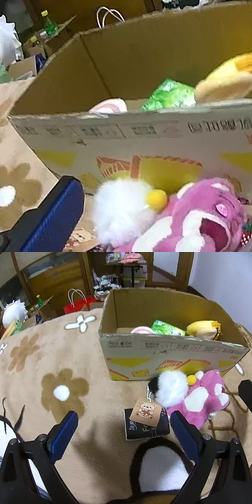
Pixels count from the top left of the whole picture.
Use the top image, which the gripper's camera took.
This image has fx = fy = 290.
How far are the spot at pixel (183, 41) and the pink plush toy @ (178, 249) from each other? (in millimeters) 207 millimeters
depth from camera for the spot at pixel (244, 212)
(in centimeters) 17.2 centimeters
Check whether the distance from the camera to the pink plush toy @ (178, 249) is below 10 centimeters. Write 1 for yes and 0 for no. 0
